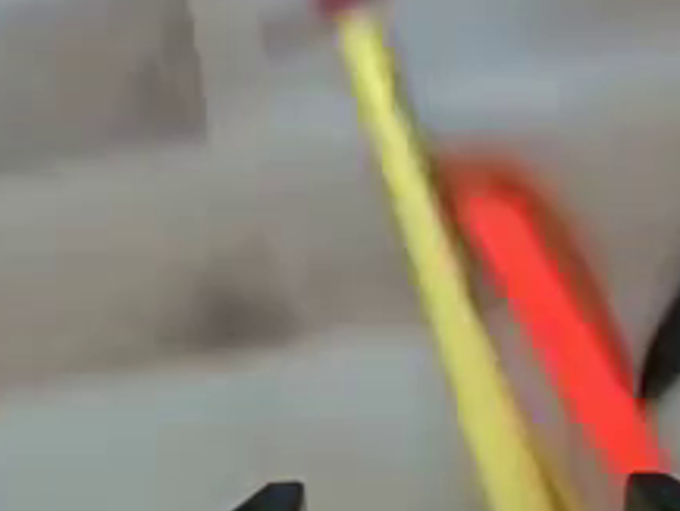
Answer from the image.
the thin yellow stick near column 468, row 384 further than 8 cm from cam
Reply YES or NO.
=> YES
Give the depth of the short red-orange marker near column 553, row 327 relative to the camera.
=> 19 cm
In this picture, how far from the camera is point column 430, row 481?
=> 20 cm
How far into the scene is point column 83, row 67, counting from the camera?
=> 21 cm
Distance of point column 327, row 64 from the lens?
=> 20 cm
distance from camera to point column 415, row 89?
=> 20 cm
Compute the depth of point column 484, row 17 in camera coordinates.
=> 20 cm
